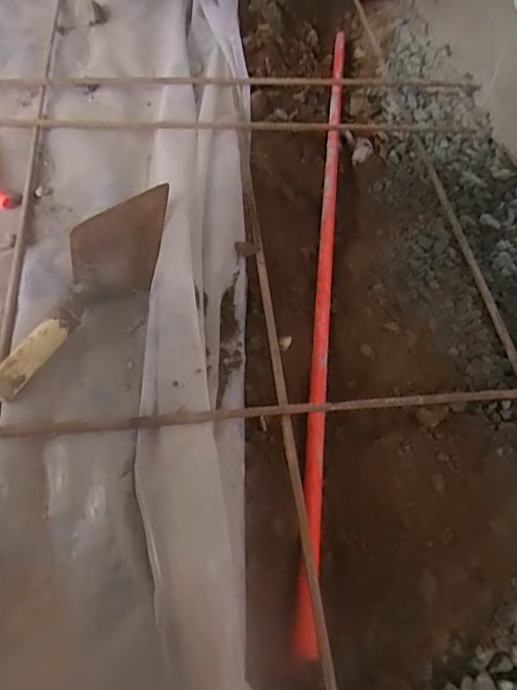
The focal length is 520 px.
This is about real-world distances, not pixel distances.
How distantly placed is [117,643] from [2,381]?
0.288m

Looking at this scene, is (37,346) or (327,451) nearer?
(37,346)

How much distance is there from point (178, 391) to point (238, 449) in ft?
0.310

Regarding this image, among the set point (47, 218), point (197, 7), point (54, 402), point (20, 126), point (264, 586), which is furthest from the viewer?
point (197, 7)

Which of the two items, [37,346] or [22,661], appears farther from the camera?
[37,346]

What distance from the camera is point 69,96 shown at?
93.6 cm

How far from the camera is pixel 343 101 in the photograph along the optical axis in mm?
1080

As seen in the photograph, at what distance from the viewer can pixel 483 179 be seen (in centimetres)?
93.4

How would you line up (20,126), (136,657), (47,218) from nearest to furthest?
(136,657) < (47,218) < (20,126)

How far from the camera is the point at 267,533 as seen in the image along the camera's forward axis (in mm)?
526

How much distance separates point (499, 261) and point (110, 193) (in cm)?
61.4

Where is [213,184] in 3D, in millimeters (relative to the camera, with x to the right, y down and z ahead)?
(-66, -235, 763)

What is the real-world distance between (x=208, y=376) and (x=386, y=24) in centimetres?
110.6

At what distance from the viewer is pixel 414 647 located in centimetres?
49.6

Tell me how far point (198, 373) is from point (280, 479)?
149mm

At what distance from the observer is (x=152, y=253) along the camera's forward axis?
70.0 cm

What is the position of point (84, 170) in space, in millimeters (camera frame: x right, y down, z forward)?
(-280, -282, 841)

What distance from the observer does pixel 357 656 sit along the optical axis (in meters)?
0.502

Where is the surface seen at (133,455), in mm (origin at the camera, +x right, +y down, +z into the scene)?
(-130, 116, 546)

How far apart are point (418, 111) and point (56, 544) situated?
3.296 feet

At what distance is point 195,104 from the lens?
0.999m

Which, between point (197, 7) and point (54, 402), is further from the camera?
point (197, 7)

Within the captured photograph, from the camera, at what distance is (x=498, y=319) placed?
0.702m
